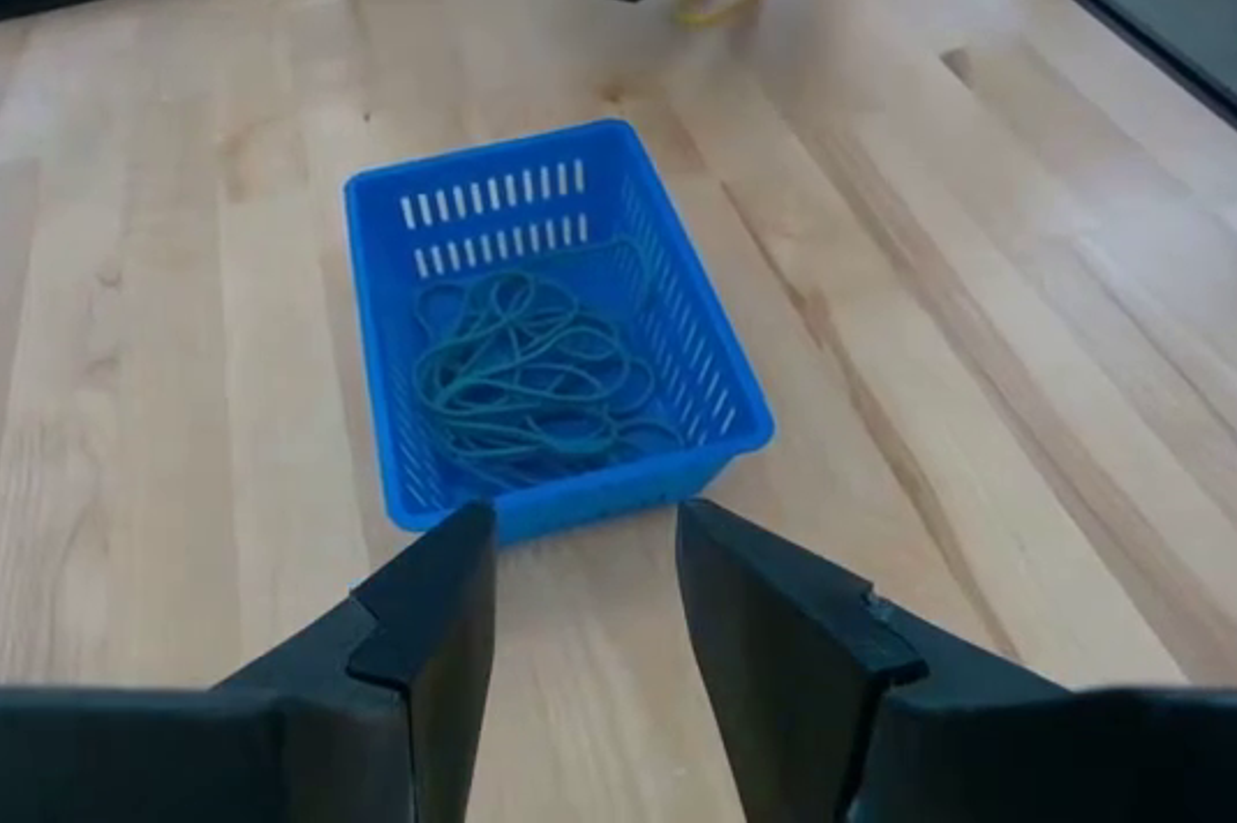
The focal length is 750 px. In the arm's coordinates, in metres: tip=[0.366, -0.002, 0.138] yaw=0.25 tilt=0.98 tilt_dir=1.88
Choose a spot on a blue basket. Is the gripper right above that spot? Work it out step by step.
Blue basket: pixel (553, 338)
Where the gripper would land: (603, 751)
Gap right in the image: about -0.010 m
Gap up in the image: about 0.146 m
Image right, in the arm's axes = (cos(yaw), sin(yaw)) = (cos(0.25), sin(0.25)) = (0.969, 0.247)
Image up, in the arm's axes = (-sin(yaw), cos(yaw)) = (-0.247, 0.969)
Move = gap right * image right + gap up * image up = -0.010 * (0.969, 0.247) + 0.146 * (-0.247, 0.969) = (-0.046, 0.139) m
Target = tip + move = (0.366, -0.002) + (-0.046, 0.139) = (0.320, 0.137) m
Length of the move = sqrt((-0.046)^2 + 0.139^2) = 0.146 m
Lined up (within 0.02 m)? 0.146 >= 0.02, so no
